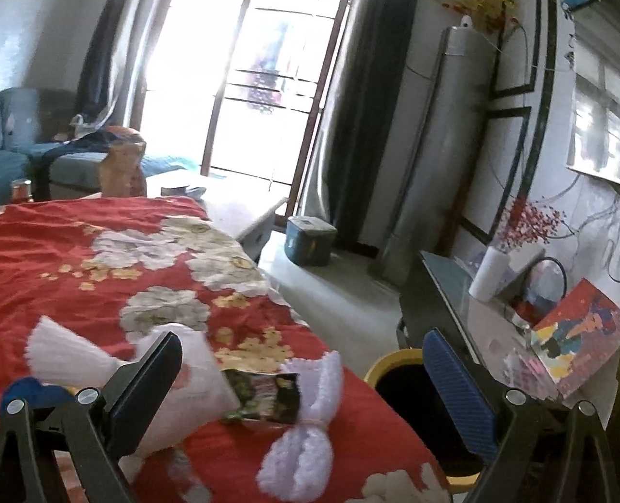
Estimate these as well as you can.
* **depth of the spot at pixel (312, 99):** 2097 millimetres
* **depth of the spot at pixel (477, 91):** 1471 millimetres
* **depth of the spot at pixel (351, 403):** 268 millimetres
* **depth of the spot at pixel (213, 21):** 1882 millimetres
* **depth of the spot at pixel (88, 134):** 1738 millimetres
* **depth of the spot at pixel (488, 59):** 1376 millimetres
